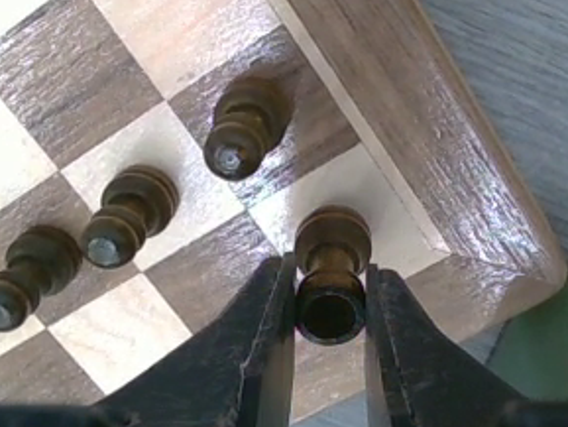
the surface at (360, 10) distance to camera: 15 centimetres
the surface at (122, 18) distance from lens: 16 centimetres
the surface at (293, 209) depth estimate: 17 centimetres
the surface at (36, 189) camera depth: 18 centimetres
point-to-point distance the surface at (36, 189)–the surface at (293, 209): 6 centimetres
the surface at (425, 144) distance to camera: 16 centimetres
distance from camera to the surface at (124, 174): 17 centimetres
